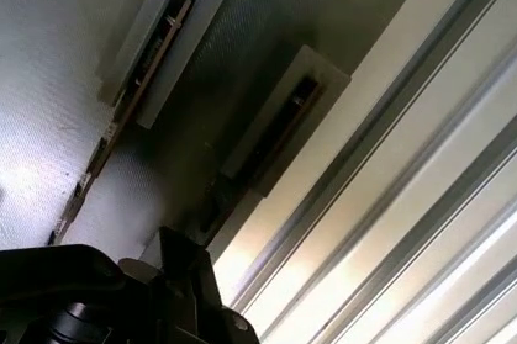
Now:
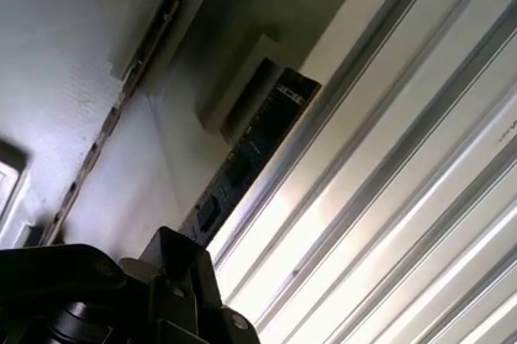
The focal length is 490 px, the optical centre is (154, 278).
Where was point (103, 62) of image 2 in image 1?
[88, 78]
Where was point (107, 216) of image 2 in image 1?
hidden
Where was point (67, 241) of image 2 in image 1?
hidden
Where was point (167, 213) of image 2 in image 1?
hidden
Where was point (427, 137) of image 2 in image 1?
[497, 173]
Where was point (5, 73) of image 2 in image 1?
out of view
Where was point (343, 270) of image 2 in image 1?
[383, 327]
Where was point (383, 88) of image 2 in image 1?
[446, 112]
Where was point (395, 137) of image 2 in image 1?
[457, 173]
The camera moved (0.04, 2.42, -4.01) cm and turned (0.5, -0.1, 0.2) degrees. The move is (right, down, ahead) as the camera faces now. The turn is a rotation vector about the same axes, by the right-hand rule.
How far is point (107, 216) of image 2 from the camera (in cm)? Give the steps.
Same point in image 1: hidden, so can't triangulate
Depth ≈ 20.7 cm
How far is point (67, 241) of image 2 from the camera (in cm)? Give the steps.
Same point in image 1: hidden, so can't triangulate
Depth ≈ 21.2 cm
